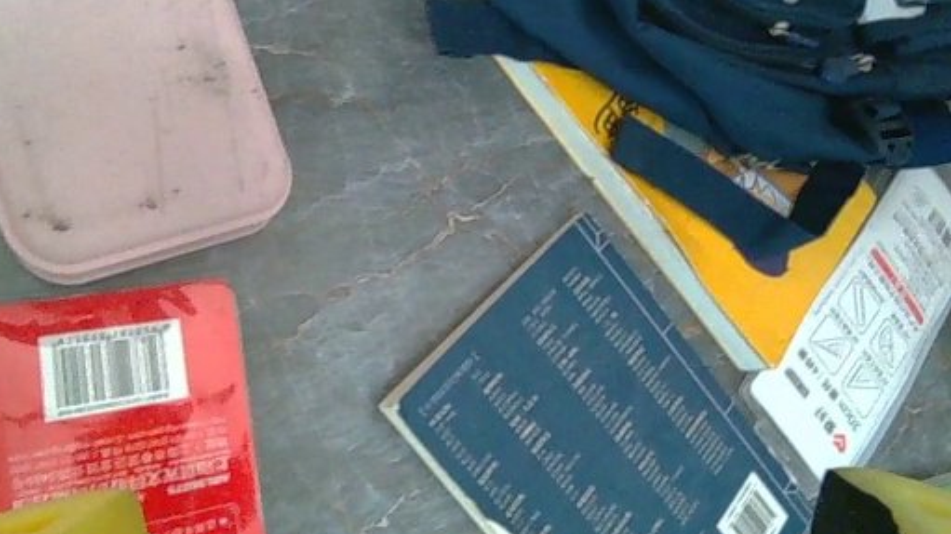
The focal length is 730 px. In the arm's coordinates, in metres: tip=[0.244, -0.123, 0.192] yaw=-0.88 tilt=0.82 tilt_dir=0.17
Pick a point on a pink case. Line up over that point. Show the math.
Pink case: at (88, 32)
Going straight down, the gripper lands at: (240, 453)
Error right in the image ≈ -0.059 m
Error up in the image ≈ 0.132 m
Image right, in the arm's axes = (cos(yaw), sin(yaw)) = (cos(-0.88), sin(-0.88)) = (0.637, -0.771)
Image up, in the arm's axes = (-sin(yaw), cos(yaw)) = (0.771, 0.637)
Move = error right · image right + error up · image up = -0.059 · (0.637, -0.771) + 0.132 · (0.771, 0.637) = (0.064, 0.130) m
Goal = tip + move = (0.244, -0.123) + (0.064, 0.130) = (0.308, 0.007) m
Distance to move = √(0.064² + 0.130²) = 0.145 m
Lined up to begin with (within 0.02 m)? 0.145 ≥ 0.02, so no
